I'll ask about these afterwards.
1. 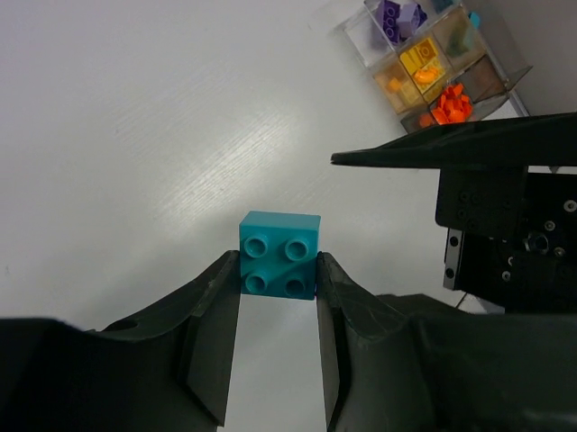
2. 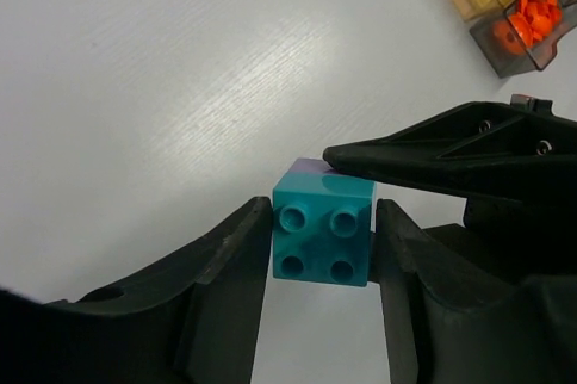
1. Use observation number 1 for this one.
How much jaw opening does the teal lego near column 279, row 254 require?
30 mm
